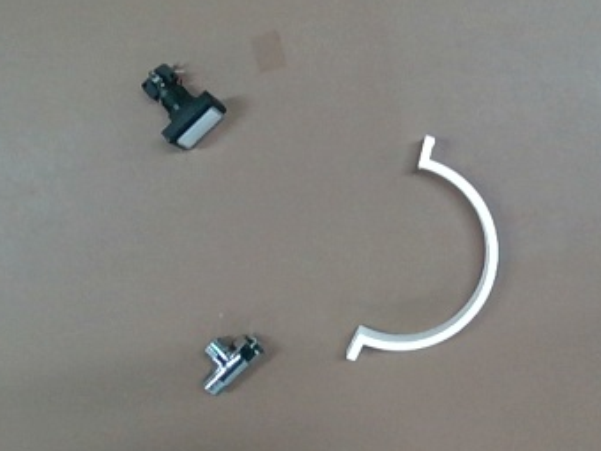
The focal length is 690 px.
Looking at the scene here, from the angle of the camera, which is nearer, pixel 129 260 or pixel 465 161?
pixel 465 161

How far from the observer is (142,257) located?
1.969 ft

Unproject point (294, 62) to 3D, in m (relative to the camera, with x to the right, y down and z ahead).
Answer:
(-0.003, -0.131, 0.579)

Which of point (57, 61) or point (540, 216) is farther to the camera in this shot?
point (57, 61)

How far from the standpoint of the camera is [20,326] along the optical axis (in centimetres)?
61.6

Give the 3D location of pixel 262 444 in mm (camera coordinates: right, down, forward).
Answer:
(-33, 194, 595)

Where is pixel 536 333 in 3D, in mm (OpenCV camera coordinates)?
(201, 92, 563)

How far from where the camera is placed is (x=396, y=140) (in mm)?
571

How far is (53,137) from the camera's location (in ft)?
1.984

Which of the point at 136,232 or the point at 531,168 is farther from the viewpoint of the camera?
the point at 136,232

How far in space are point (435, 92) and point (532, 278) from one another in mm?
174

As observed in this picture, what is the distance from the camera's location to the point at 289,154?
0.582m

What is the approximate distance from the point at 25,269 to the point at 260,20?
29.2cm

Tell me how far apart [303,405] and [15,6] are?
40.9cm

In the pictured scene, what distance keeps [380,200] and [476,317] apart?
128mm

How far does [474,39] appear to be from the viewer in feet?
1.840

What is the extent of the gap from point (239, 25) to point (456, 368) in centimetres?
33.8

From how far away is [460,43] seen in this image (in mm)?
562

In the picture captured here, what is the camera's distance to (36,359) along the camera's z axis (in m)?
0.615

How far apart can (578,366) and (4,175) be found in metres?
0.516

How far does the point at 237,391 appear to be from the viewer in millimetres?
595
